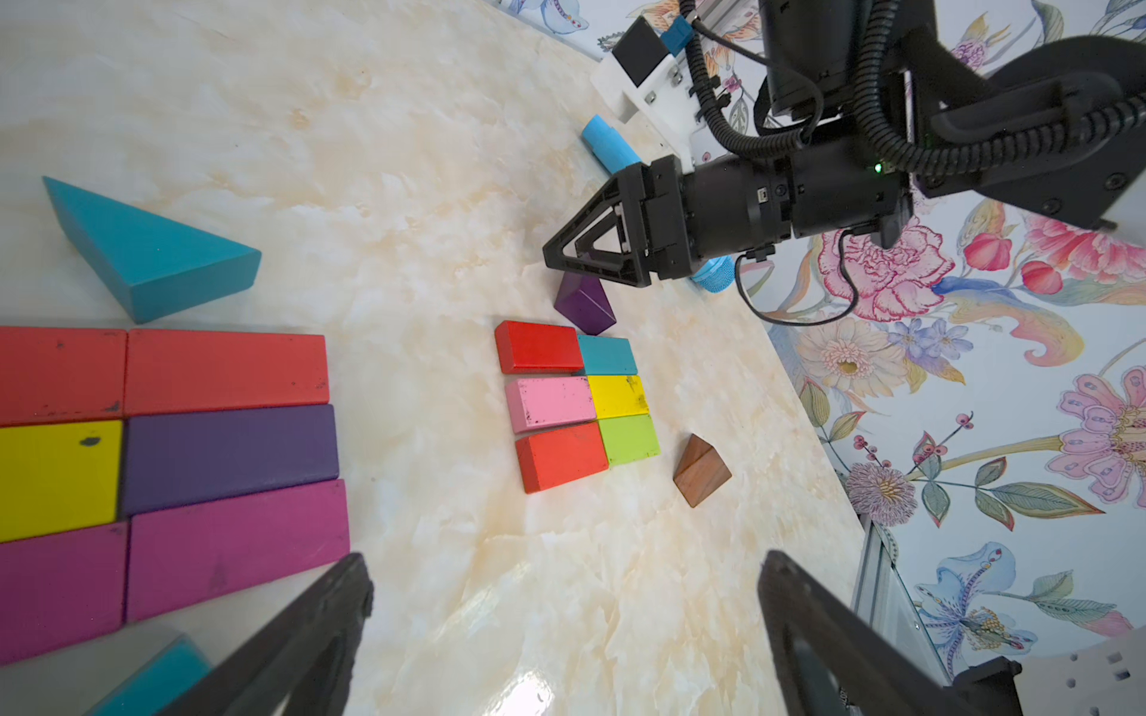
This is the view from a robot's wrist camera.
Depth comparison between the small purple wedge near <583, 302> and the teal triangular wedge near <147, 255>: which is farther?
The small purple wedge.
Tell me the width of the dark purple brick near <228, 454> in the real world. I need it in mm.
29 millimeters.
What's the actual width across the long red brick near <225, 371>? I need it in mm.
28 millimeters.
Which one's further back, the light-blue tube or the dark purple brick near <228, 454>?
The light-blue tube.
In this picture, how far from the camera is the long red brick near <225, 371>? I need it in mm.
152 millimeters.
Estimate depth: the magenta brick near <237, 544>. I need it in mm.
137 millimeters.
